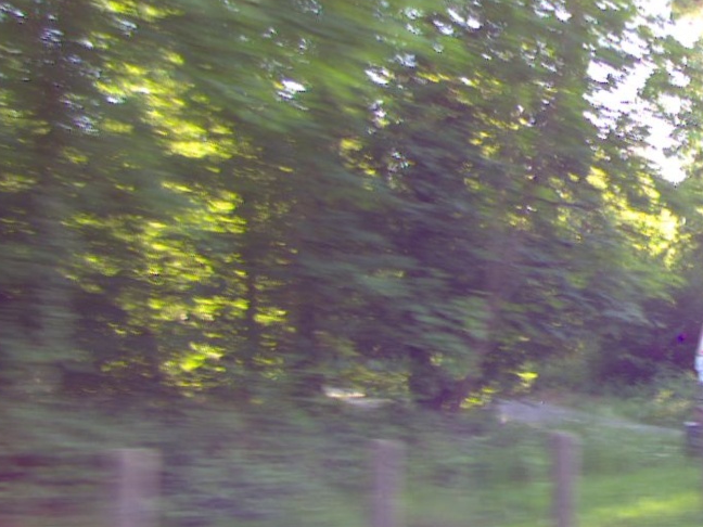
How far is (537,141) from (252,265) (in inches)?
163

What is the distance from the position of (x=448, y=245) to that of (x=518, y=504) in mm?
10736

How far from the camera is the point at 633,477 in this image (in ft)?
32.7

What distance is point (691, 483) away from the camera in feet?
33.3

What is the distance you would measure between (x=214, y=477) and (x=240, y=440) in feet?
4.28

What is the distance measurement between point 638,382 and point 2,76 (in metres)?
25.0

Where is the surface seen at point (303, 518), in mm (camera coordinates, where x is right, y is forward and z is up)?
(-350, 8187, -1845)

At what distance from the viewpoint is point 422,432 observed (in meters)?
11.6

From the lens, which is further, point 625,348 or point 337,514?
point 625,348

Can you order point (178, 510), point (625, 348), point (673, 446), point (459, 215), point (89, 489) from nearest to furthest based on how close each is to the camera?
point (178, 510), point (89, 489), point (673, 446), point (459, 215), point (625, 348)

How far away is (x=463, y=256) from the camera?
1858 centimetres

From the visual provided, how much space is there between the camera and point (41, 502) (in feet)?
27.1

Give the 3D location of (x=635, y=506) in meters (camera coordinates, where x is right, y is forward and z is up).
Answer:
(2.34, 8.58, -1.93)

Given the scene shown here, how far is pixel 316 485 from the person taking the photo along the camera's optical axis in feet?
29.4

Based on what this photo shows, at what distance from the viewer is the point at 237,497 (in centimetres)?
806

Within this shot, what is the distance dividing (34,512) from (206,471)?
3.76 ft

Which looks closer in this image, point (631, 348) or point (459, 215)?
point (459, 215)

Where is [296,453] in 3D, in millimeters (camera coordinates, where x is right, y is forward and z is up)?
(-448, 9400, -1566)

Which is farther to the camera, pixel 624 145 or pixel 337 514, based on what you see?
pixel 624 145

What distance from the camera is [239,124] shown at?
1324 centimetres

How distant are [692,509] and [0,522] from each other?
529cm

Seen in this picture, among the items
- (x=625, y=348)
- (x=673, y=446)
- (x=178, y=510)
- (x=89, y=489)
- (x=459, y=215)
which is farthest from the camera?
(x=625, y=348)

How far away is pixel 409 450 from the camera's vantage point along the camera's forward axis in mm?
10793
